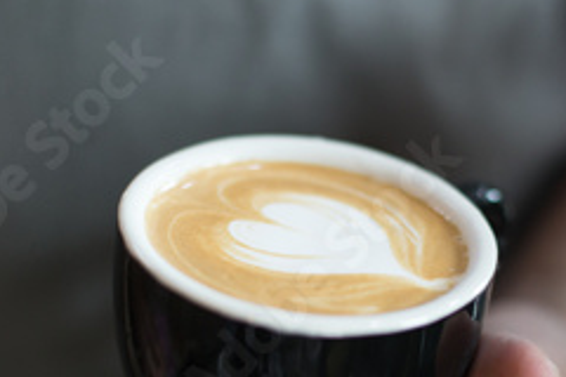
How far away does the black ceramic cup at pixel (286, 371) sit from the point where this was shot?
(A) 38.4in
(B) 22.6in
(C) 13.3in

(C)

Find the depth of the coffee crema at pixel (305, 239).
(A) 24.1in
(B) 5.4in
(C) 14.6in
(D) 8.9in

(C)

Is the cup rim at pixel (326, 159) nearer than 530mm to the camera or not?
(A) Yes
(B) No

(A)

